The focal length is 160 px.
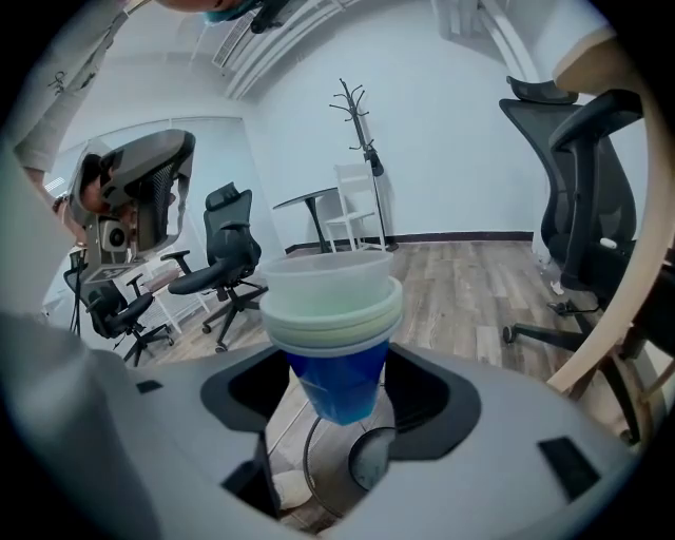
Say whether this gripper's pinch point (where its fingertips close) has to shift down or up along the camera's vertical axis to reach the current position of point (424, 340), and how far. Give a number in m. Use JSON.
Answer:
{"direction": "down", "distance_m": 0.260}

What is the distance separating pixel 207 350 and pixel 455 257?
1.866 metres

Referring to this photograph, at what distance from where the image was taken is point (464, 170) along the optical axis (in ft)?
3.324

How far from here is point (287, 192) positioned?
2.157 metres

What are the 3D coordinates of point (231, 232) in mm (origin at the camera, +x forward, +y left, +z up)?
(1131, 831, 249)

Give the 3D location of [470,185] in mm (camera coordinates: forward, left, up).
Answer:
(1038, -1167, 677)

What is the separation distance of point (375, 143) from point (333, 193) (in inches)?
29.08

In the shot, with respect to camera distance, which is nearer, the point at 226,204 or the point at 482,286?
the point at 482,286

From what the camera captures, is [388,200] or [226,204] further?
[388,200]

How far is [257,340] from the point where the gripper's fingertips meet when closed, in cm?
90.4

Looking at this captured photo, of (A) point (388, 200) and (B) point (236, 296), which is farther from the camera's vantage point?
(A) point (388, 200)

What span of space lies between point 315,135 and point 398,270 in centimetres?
173.3

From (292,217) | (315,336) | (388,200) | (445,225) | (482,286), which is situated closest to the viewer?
(315,336)

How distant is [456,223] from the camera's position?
1259 mm

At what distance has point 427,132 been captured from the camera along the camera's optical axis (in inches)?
40.39

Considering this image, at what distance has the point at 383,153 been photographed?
4.335 feet

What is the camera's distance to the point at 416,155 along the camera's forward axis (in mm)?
1181

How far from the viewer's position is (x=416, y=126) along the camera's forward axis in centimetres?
104.7

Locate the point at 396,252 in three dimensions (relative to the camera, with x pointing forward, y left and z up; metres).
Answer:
(1.470, -0.584, 0.107)

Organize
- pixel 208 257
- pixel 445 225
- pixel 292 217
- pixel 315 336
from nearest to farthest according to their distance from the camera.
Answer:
pixel 315 336 < pixel 208 257 < pixel 445 225 < pixel 292 217

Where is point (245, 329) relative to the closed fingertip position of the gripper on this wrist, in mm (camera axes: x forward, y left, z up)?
(811, 583, -380)

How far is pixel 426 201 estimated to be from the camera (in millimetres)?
1331

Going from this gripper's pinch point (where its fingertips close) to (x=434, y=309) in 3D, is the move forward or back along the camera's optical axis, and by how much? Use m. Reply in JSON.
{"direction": "forward", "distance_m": 0.589}

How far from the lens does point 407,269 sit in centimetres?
111.9

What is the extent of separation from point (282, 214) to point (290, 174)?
723 mm

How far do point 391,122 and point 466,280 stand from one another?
4.803 ft

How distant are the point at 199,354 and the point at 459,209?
2.303 m
